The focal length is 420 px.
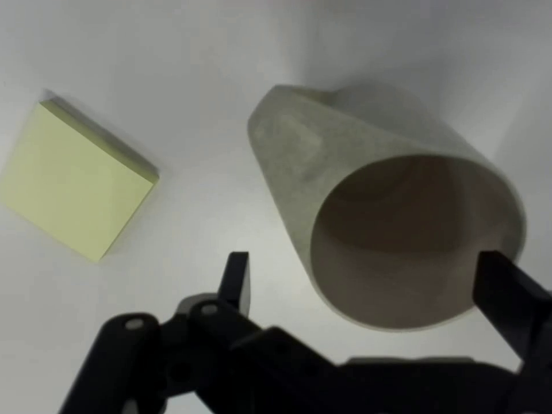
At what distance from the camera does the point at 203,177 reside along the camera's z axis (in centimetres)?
26.6

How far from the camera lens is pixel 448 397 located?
0.084m

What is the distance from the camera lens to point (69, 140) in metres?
0.252

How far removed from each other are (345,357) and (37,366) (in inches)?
10.22

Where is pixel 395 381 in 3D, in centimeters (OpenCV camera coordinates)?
(2.5, 3.7, 8.8)

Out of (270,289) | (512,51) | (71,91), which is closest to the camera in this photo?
(512,51)

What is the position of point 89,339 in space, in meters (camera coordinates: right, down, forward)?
(-0.149, 0.107, 0.343)

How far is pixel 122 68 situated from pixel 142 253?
125 millimetres

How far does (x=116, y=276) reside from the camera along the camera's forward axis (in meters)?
0.311

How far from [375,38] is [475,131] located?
7.7 cm

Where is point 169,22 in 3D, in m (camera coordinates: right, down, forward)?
(-0.056, -0.098, 0.227)

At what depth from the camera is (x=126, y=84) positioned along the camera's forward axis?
0.245m

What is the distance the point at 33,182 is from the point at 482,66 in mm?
271

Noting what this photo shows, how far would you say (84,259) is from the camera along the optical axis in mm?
306

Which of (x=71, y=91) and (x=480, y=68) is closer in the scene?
(x=480, y=68)

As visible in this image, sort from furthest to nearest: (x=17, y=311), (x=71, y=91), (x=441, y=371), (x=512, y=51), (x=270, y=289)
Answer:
(x=17, y=311)
(x=270, y=289)
(x=71, y=91)
(x=512, y=51)
(x=441, y=371)

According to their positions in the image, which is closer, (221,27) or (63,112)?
(221,27)

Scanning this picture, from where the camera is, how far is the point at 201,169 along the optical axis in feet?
0.866

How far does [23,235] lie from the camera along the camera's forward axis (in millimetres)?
302

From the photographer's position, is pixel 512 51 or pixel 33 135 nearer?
pixel 512 51

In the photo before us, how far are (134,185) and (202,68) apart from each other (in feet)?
0.272

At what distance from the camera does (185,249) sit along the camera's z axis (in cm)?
29.3
